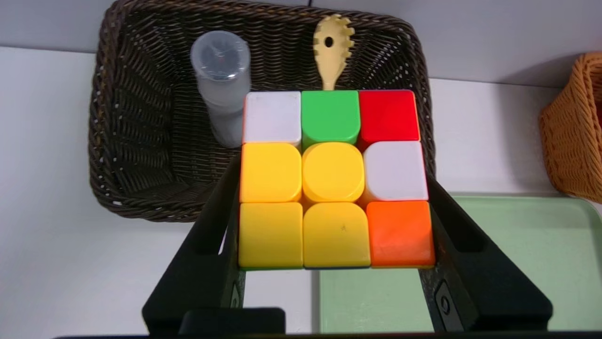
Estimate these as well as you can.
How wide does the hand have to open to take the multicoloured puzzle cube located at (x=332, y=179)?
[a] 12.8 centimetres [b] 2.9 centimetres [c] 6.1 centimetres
c
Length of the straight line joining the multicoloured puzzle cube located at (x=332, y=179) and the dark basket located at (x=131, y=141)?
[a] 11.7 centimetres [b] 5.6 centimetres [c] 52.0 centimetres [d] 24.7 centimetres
d
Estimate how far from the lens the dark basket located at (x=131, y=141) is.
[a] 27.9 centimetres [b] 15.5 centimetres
a
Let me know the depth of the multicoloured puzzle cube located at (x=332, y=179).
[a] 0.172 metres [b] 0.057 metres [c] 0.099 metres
c
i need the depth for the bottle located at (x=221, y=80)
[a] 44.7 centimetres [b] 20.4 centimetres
b
